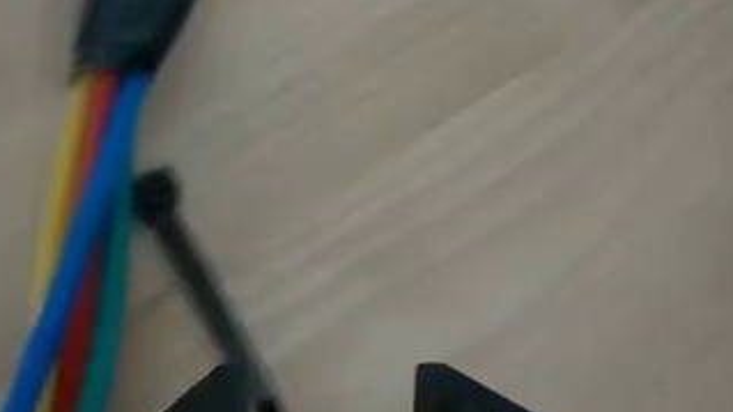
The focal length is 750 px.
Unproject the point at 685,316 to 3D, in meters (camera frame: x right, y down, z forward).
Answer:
(0.066, 0.023, 0.162)

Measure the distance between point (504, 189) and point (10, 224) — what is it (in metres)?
0.098

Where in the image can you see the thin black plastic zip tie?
(219, 309)

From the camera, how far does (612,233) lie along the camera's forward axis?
164 millimetres

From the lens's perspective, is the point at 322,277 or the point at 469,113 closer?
the point at 322,277

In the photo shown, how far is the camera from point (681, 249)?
0.167 metres

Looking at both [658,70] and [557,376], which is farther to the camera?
[658,70]

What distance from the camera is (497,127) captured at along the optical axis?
0.539 ft

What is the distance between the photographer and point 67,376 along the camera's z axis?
0.117m

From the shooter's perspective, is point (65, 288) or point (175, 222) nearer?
point (65, 288)

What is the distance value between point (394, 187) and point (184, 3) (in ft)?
0.176

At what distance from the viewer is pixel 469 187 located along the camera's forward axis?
0.518 ft

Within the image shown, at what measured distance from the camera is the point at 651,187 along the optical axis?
6.69 inches

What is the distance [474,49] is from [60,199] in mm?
94

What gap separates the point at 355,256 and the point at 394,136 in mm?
27

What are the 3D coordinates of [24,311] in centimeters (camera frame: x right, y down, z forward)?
(-6.1, 1.9, 12.5)

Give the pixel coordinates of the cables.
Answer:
(83, 242)

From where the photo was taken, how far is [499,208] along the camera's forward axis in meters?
0.158

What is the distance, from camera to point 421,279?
14.8 cm
